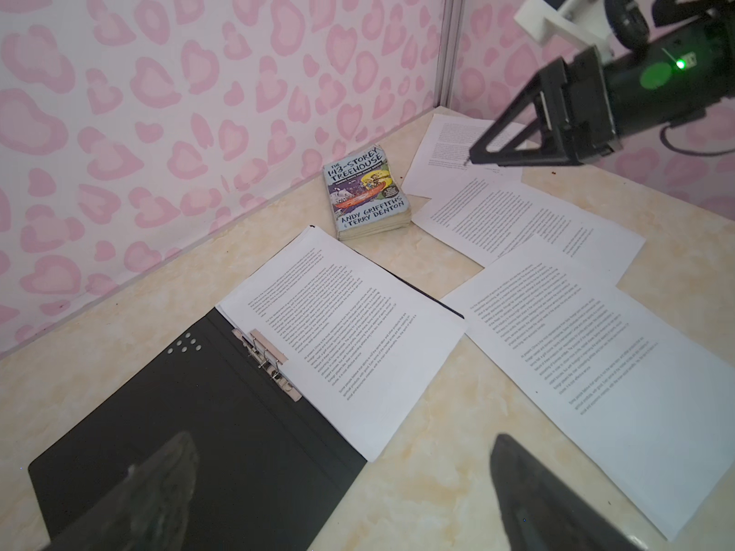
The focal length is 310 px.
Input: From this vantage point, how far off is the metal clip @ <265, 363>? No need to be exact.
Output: 40 centimeters
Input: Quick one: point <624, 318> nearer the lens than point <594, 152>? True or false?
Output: false
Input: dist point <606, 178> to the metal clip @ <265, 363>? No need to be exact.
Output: 66 centimeters
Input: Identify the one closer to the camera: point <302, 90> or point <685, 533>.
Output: point <685, 533>
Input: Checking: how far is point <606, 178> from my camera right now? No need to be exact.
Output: 60 centimeters
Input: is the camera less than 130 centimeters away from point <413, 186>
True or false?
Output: true
